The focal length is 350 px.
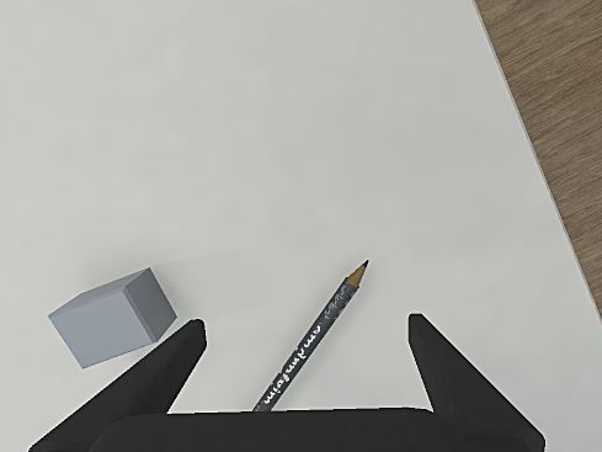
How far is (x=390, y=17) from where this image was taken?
137 millimetres

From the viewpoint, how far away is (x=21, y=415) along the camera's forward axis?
0.205m

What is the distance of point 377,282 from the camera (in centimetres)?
16.8

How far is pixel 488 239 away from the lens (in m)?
0.158

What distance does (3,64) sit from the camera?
0.511 ft

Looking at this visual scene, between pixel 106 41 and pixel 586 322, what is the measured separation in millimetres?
255

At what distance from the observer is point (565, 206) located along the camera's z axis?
2.828 feet

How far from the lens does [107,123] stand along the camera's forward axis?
0.520ft

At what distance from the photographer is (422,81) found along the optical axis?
0.142 meters

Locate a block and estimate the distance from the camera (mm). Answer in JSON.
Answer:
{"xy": [115, 318], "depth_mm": 157}

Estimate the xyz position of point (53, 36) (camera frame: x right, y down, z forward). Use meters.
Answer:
(-0.098, -0.076, 0.151)

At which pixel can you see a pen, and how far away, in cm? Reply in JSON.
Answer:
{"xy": [312, 340], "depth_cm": 17.1}

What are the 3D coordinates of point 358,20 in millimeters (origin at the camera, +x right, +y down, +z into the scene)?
(24, -83, 138)

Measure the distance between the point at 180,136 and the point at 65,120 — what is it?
0.048 metres

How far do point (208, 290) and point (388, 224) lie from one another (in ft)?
0.301
